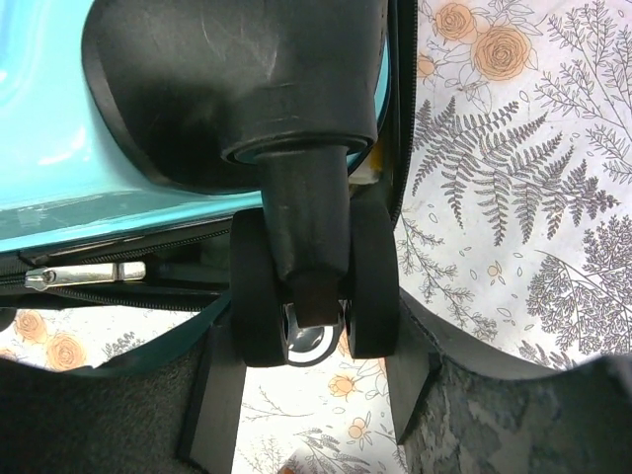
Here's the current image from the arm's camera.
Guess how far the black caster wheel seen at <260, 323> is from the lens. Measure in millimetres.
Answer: Roughly 112 millimetres.
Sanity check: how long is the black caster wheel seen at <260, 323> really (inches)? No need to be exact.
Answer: Roughly 2 inches.
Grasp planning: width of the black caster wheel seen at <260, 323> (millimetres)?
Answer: Something like 14 millimetres.
